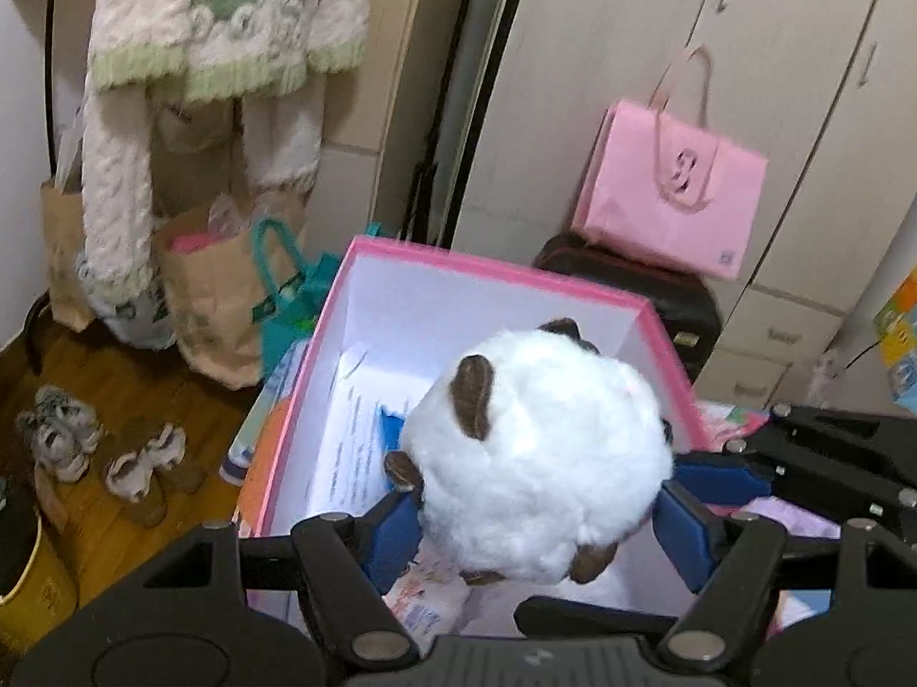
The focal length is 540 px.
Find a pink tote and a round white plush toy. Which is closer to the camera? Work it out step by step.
Pink tote: pixel (674, 201), depth: about 92.2 cm
Round white plush toy: pixel (537, 457), depth: about 13.0 cm
Compare the depths: 13.0 < 92.2
Closer: round white plush toy
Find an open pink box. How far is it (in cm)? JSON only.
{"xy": [486, 266], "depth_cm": 34.4}
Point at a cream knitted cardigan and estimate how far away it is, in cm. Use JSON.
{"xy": [219, 14], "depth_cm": 51.4}
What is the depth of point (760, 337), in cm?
129.2
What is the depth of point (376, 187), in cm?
112.3
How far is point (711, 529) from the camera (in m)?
0.108
